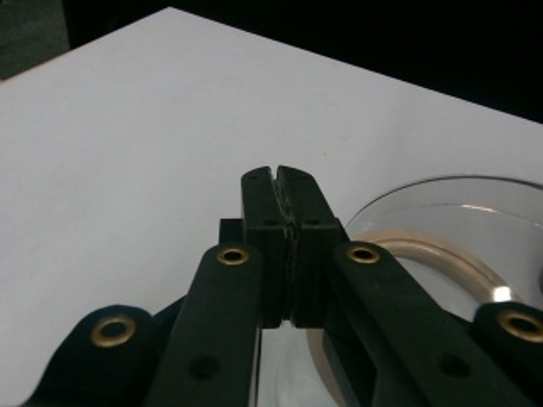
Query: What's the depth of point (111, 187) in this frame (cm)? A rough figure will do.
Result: The depth is 26 cm.
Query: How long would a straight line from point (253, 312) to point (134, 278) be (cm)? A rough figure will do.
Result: The distance is about 18 cm.
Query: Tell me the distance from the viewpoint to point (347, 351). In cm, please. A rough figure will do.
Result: Maybe 7 cm.
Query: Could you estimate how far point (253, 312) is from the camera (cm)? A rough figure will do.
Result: Approximately 6 cm.
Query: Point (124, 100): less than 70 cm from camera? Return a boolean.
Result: True
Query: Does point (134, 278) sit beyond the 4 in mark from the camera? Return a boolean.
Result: True
